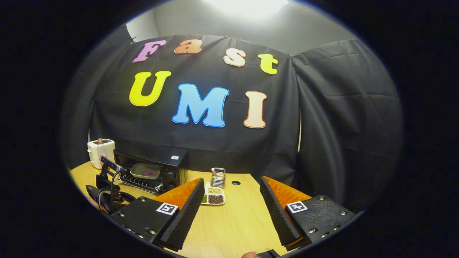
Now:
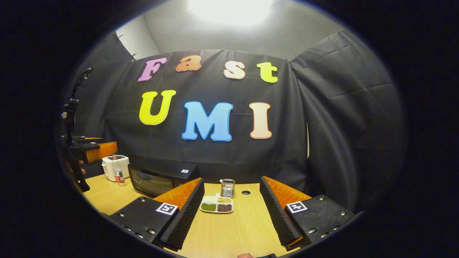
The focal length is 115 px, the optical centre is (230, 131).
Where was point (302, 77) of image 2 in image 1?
[302, 73]
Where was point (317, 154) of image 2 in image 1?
[308, 150]
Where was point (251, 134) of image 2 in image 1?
[245, 123]
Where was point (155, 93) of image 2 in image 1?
[149, 73]
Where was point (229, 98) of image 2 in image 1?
[226, 84]
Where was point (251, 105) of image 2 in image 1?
[247, 93]
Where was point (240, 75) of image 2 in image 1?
[240, 63]
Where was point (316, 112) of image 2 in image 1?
[312, 108]
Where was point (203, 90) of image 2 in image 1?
[200, 74]
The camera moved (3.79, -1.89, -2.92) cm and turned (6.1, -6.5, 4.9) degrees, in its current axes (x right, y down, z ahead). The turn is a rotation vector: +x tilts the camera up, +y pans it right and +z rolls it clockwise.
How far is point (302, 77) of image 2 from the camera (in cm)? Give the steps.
Match in image 1: (302, 73)
Lens distortion: too large to triangulate
Estimated depth ≈ 78.6 cm
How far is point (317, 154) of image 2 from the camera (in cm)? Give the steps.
Match in image 1: (308, 150)
Lens distortion: too large to triangulate
Estimated depth ≈ 66.4 cm
